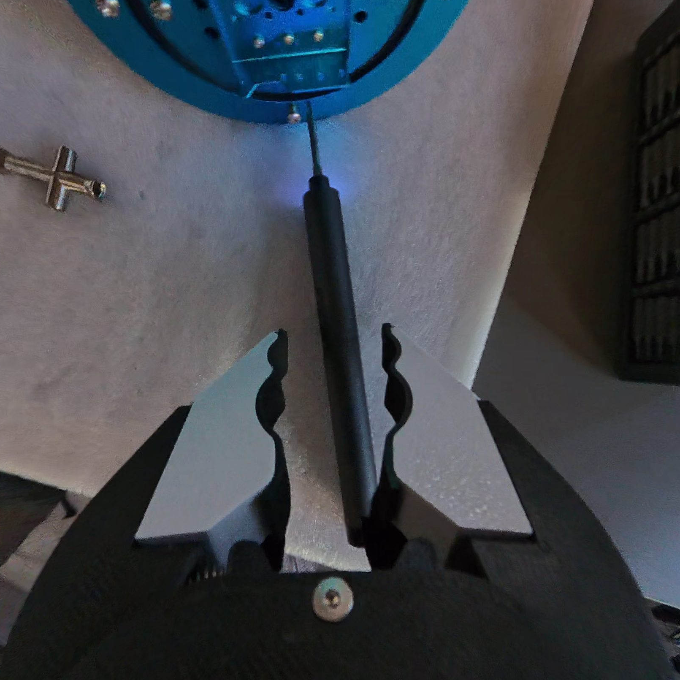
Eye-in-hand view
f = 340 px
(1) Using depth, how far is the disc at <179, 76> from the blue metal bracket at <284, 23>?
Solution: Close to 4.4 cm.
(2) Which is closer to where the photo was taken from, the screw at <293, 113> or the surface at <259, 13>?
Solution: The surface at <259, 13>, I think.
(3) Order the surface at <172, 540> and the surface at <242, 112> by distance to the camera: which is closest?
Solution: It's the surface at <172, 540>.
(4) between the surface at <533, 9> and the disc at <179, 76> which is further from camera
Solution: The more distant is the surface at <533, 9>.
(5) Any idea how far the surface at <259, 13> is from the black electric screwdriver at <337, 308>?
Solution: Best guess: 9.6 cm.
